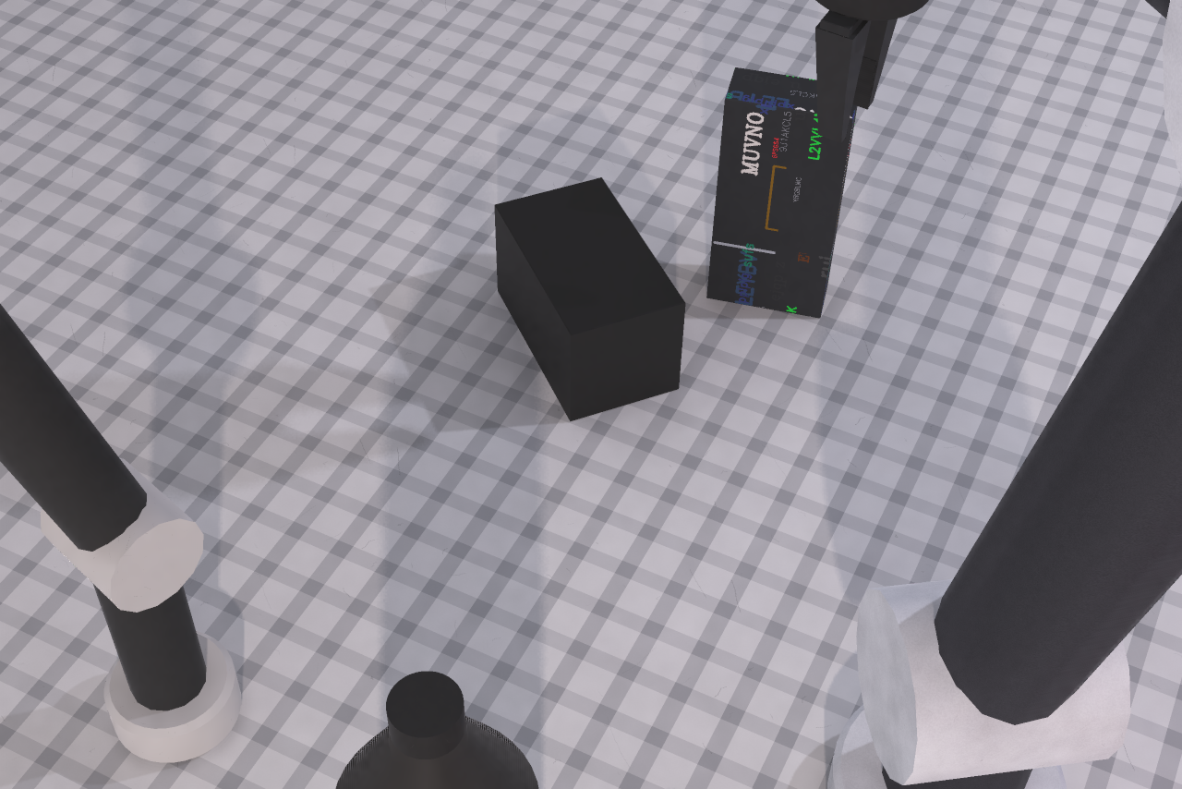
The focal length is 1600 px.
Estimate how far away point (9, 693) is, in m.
0.98
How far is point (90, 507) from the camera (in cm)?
78.5
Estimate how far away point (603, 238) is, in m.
1.14
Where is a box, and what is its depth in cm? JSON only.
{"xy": [776, 196], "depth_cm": 114.3}
